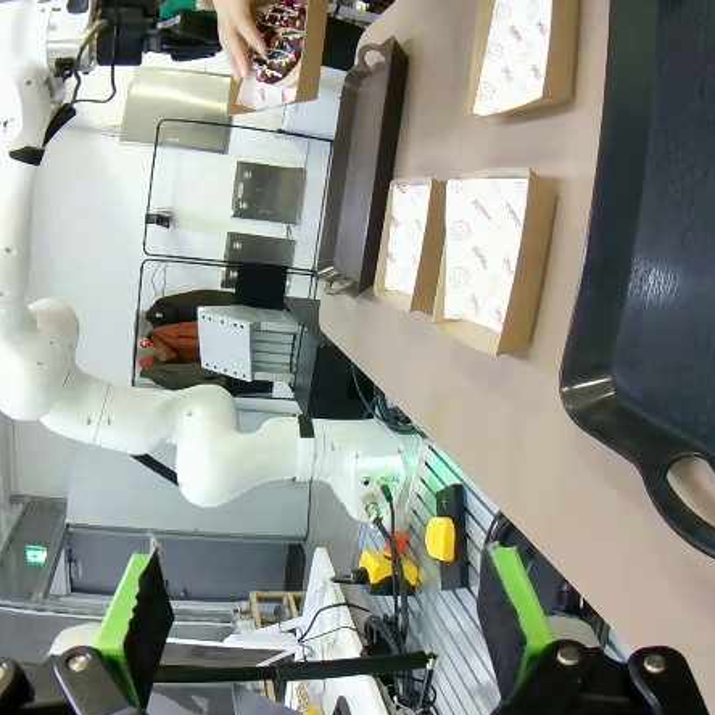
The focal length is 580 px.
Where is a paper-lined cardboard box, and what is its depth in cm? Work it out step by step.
Position in the image: (413, 226)
Opposite edges: (402, 308), (422, 177)
Size in pixels = sqrt((422 - 402)^2 + (308 - 177)^2) = 133 px
True size: about 14.9 cm
Distance from the camera = focal length * true size / size in pixels = 580 * 14.9 / 133 = 65.0 cm
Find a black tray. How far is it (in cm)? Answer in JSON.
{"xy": [696, 345], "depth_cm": 26.0}
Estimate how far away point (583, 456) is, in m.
0.357
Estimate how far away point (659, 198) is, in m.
0.283
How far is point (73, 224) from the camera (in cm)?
388.3
